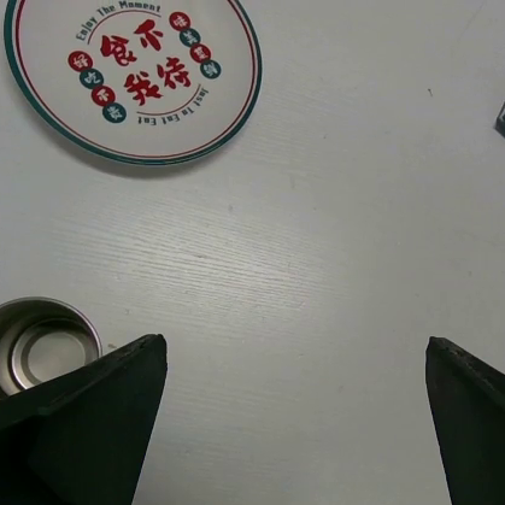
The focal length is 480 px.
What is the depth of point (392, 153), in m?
0.481
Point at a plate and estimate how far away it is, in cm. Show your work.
Pixel: (146, 83)
Edge pixels: (17, 82), (259, 82)
Size in pixels = 259 - 17 = 242 px
Real size ≈ 19.2 cm
Depth = focal length · real size / size in pixels = 480 · 19.2 / 242 = 38.1 cm
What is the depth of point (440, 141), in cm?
50.3
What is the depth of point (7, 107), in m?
0.370
